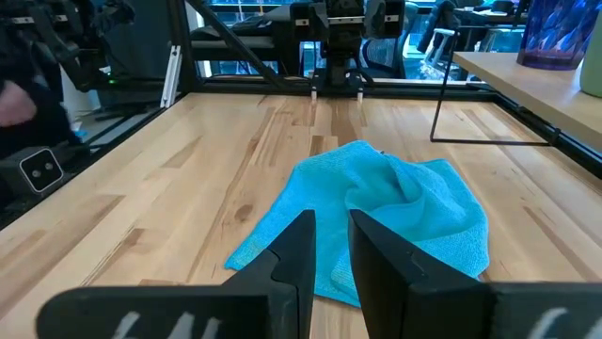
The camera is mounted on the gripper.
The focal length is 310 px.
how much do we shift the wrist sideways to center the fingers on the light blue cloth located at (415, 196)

right 10.0 centimetres

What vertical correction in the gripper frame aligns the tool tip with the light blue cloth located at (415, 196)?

down 7.9 centimetres

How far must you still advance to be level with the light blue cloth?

about 18.6 centimetres

